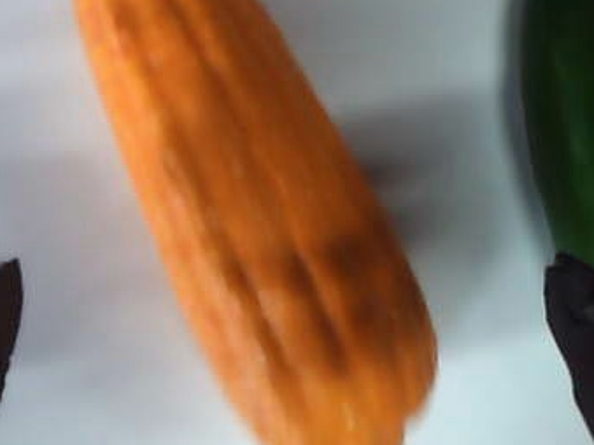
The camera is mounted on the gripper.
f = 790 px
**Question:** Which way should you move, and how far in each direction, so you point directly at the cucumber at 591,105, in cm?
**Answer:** Right by 7.3 centimetres, then up by 0.9 centimetres

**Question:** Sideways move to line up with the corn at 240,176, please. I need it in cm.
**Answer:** Left by 0.9 centimetres

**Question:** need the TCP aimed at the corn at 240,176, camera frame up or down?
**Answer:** Up

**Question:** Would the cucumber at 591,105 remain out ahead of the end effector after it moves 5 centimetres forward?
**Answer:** Yep

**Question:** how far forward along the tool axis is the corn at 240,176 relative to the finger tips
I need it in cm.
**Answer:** Roughly 2.0 centimetres

